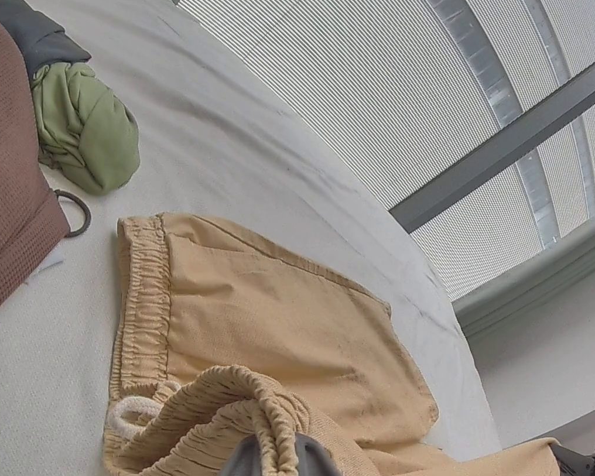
[INFO] the spot at pixel <425, 171> camera range: 143.8 centimetres
[INFO] the spot at pixel <26, 66> depth (from camera): 16.7 centimetres
[INFO] sensor-to-spot at pixel <504, 113> distance: 126.7 centimetres
[INFO] farther one between the spot at pixel <152, 167> and the spot at pixel <107, 391>: the spot at pixel <152, 167>
